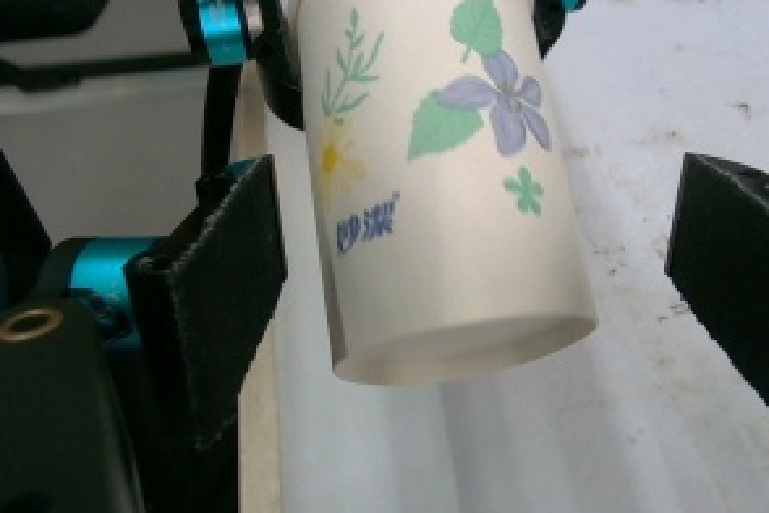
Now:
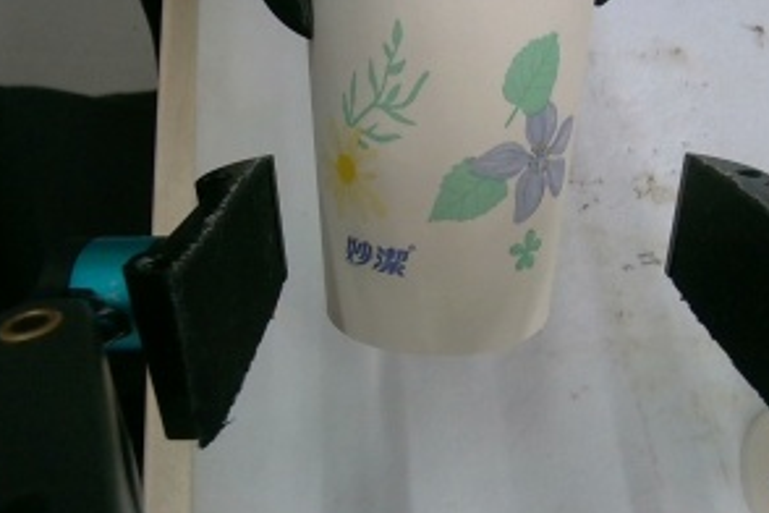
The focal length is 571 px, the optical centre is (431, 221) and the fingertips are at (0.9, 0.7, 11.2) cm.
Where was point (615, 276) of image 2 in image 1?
[652, 327]
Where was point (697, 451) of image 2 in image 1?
[765, 484]
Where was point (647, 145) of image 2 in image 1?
[660, 213]
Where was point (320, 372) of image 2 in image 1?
[391, 441]
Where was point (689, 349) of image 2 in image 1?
[735, 386]
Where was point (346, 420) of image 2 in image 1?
[420, 482]
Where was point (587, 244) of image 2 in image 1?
[620, 303]
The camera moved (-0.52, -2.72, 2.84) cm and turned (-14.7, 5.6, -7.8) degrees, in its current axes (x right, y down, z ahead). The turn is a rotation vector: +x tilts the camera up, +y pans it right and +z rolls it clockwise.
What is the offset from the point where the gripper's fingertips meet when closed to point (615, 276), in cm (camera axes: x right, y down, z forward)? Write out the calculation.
In image 1: (652, 327)
Lens distortion: small
Corrected for the turn = (652, 327) rotated by (14.7, -5.6, 7.8) degrees = (581, 202)
Shift in y = 202 - 276 = -74 px
Pixels from centre = 202 - 221 = -19 px
Depth = (focal length · move down - pixels from centre · move ahead) / shift = (571 · (-2.72) - (-19) · 2.84) / (-74) = (-1553.12 - (-53.96)) / (-74) = -1499.16 / (-74) = 20.3 cm
Right of the camera = (x - centre x) · depth / focal length = (615 - 431) · 20.3 / 571 = 6.5 cm
Down from the camera = (y - centre y) · depth / focal length = (276 - 221) · 20.3 / 571 = 2.0 cm
Offset = (right, down, depth) - fingertips = (6.5, 2.0, 20.3) - (0.9, 0.7, 11.2) = (5.6, 1.3, 9.1) cm
Between the fingers? no
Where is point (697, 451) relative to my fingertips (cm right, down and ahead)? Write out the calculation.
In image 1: (765, 484)
Lens distortion: small
Corrected for the turn = (765, 484) rotated by (14.7, -5.6, 7.8) degrees = (646, 348)
Shift in y = 348 - 451 = -103 px
Pixels from centre = 348 - 221 = 127 px
Depth = (focal length · move down - pixels from centre · move ahead) / shift = (571 · (-2.72) - 127 · 2.84) / (-103) = (-1553.12 - 360.68) / (-103) = -1913.8 / (-103) = 18.6 cm
Right of the camera = (x - centre x) · depth / focal length = (697 - 431) · 18.6 / 571 = 8.7 cm
Down from the camera = (y - centre y) · depth / focal length = (451 - 221) · 18.6 / 571 = 7.5 cm
Offset = (right, down, depth) - fingertips = (8.7, 7.5, 18.6) - (0.9, 0.7, 11.2) = (7.8, 6.8, 7.4) cm
Between the fingers? no
